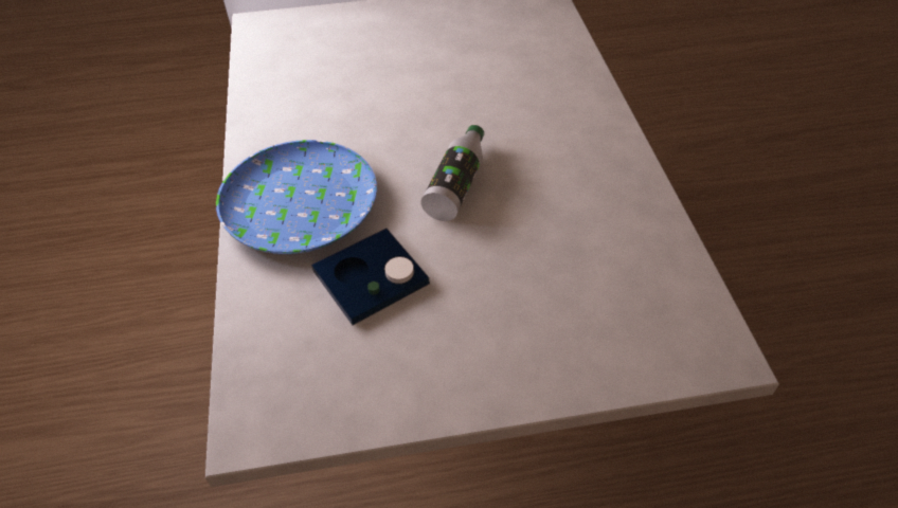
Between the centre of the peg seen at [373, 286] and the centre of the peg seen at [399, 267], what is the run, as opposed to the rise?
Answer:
0.047 metres
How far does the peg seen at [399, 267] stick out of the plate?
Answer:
0.010 metres
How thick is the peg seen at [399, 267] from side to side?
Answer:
0.040 metres
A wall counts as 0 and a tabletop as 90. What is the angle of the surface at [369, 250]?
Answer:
90 degrees
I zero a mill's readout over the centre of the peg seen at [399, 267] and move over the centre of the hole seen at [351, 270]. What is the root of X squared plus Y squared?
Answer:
0.070 metres
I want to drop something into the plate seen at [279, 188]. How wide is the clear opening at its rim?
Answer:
0.242 metres
